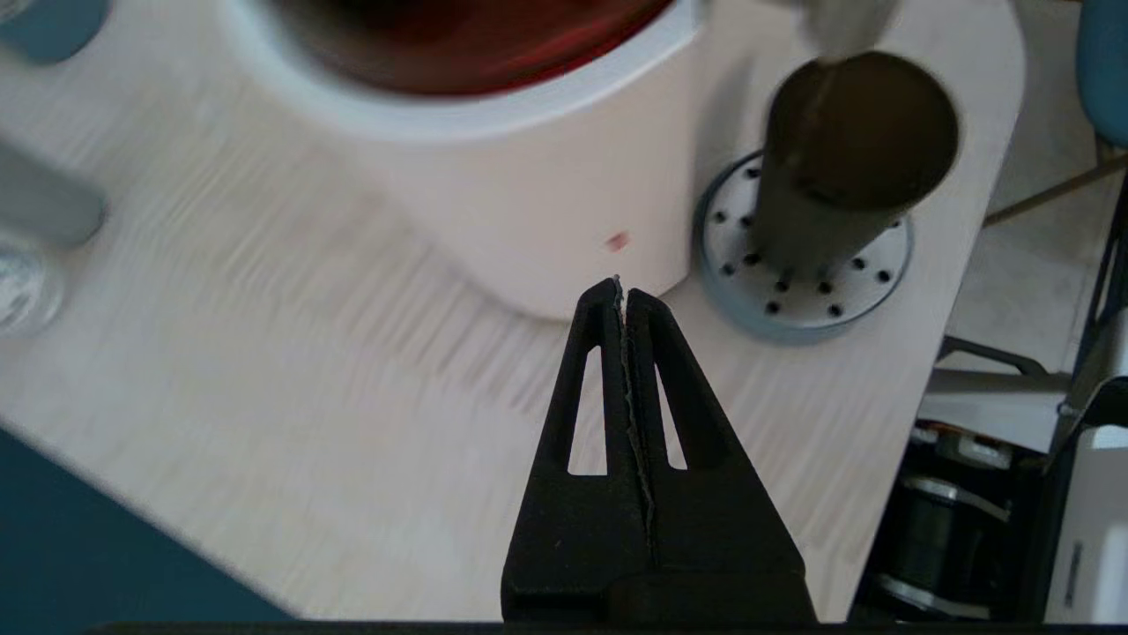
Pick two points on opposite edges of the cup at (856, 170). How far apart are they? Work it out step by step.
Real span: about 10.0 cm
Edge pixels: (839, 263), (878, 51)
Span in the image = sqrt((878 - 839)^2 + (263 - 51)^2) = 216 px
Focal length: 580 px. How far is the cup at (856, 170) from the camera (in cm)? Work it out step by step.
Depth = focal length * real span / span in the image = 580 * 10.0 / 216 = 26.9 cm
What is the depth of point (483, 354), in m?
0.417
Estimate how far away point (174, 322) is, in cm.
47.3
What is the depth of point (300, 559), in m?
0.397
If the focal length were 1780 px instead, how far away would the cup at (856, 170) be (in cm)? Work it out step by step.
Depth = focal length * real span / span in the image = 1780 * 10.0 / 216 = 82.4 cm
